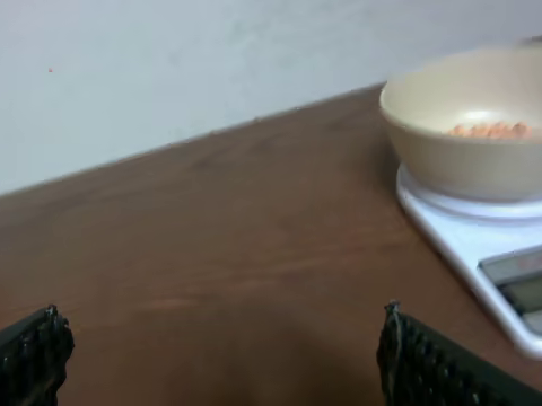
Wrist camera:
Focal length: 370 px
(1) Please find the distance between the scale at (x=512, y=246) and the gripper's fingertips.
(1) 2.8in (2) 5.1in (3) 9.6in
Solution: 3
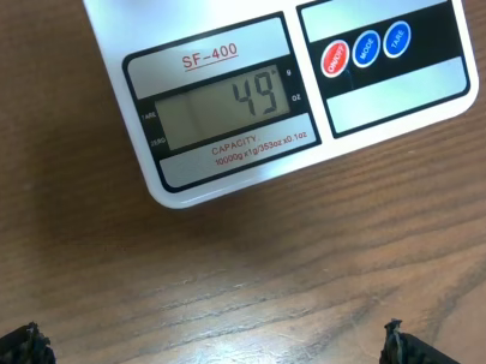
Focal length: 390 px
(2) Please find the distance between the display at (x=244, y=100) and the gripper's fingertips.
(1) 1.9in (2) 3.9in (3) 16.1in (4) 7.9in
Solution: 2
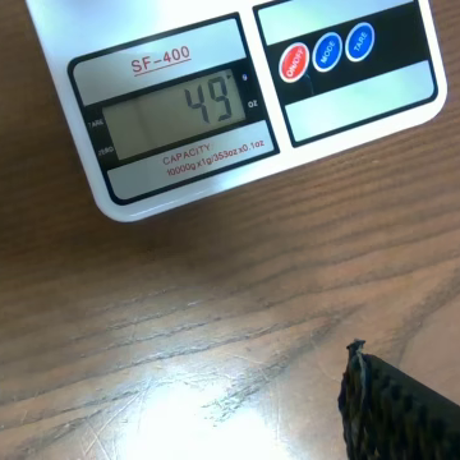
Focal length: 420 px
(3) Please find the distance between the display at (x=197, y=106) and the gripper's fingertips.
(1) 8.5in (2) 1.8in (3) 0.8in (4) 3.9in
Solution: 4
